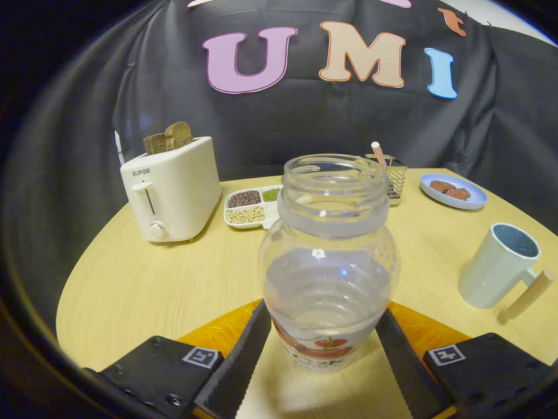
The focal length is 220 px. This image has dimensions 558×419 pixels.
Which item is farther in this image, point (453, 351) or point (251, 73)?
point (251, 73)

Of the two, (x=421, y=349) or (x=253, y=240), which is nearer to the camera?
(x=421, y=349)

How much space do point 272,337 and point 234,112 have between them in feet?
2.217

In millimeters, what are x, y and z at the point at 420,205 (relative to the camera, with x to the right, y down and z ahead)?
(307, -15, 403)

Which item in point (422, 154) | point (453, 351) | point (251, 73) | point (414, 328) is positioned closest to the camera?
point (453, 351)

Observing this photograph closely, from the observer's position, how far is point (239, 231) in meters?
0.362

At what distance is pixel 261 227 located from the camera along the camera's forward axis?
1.199 feet

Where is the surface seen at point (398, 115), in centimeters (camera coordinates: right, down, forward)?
(41.2, -40.7, 63.6)

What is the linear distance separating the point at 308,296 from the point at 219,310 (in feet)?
0.607

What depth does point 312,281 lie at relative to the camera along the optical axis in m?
0.078

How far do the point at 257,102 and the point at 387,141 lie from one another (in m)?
0.484

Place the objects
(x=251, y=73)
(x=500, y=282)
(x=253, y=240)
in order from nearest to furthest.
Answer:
(x=500, y=282) → (x=253, y=240) → (x=251, y=73)

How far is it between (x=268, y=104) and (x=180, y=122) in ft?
1.147

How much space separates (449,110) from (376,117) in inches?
15.00

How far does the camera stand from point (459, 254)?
249 mm

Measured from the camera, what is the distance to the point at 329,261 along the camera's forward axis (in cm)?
7.6

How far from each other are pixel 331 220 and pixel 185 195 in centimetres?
29.3

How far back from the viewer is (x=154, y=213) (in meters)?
0.301

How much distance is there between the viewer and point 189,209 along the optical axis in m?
0.323

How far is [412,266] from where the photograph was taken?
247mm

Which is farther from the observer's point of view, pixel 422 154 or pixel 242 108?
pixel 422 154

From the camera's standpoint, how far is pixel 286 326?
0.090 m

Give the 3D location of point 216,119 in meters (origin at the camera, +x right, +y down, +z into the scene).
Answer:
(-0.216, -0.327, 0.622)
